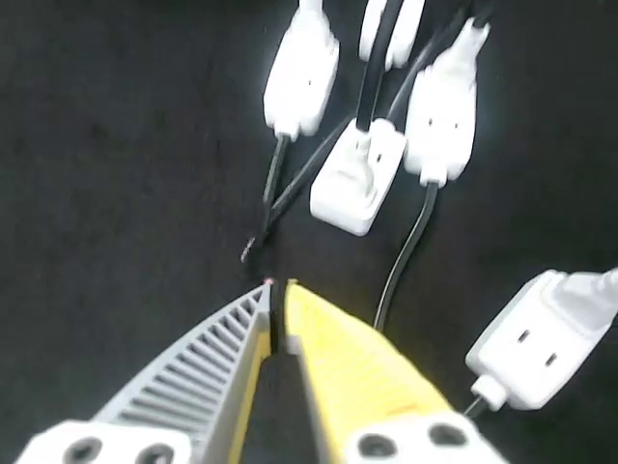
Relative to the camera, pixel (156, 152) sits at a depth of 21.9cm.
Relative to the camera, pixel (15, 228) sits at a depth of 20.3cm.
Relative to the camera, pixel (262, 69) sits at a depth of 24.0cm.
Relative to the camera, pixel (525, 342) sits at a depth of 16.1cm.
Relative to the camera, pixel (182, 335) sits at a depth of 18.2cm.
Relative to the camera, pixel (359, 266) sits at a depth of 19.4cm.
